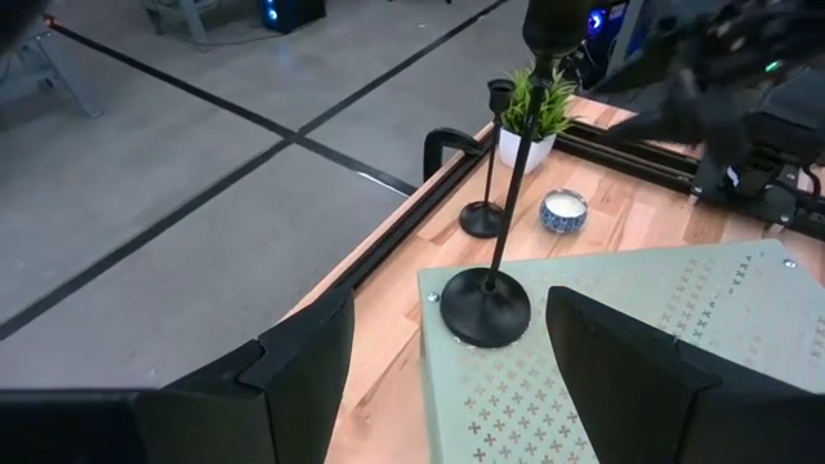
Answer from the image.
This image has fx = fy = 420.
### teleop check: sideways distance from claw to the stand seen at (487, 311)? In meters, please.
right: 0.043 meters

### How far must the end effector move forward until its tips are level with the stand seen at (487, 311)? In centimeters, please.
17.7 centimeters

